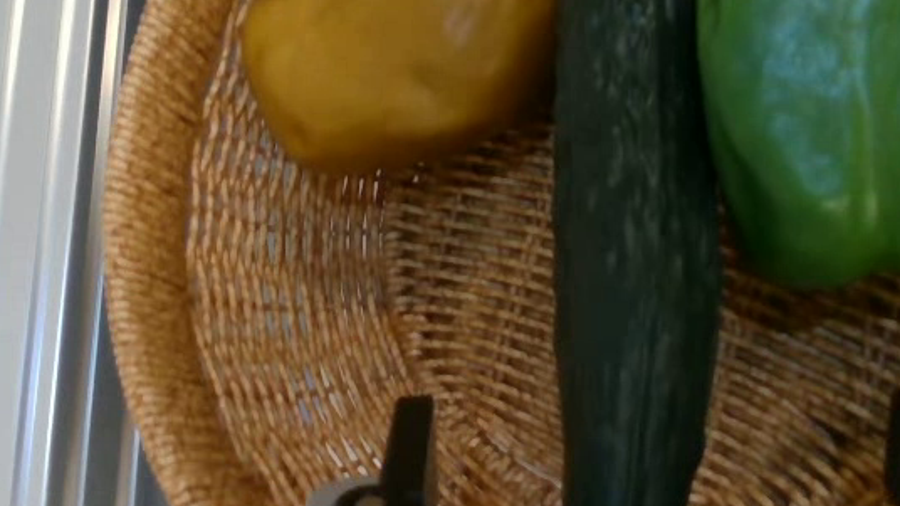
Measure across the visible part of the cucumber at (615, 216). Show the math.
Real size ≈ 3.4 cm
Opposite edges: (554, 218), (717, 215)
Apparent size = √((717 − 554)² + (218 − 215)²) = 163 px
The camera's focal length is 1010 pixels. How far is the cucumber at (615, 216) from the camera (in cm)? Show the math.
Distance = focal length × real size ÷ apparent size = 1010 × 3.4 ÷ 163 = 21.1 cm
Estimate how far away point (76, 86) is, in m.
0.432
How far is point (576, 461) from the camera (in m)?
0.195
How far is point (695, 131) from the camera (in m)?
0.215
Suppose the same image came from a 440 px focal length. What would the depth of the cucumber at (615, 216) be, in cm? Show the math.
Distance = focal length × real size ÷ apparent size = 440 × 3.4 ÷ 163 = 9.2 cm
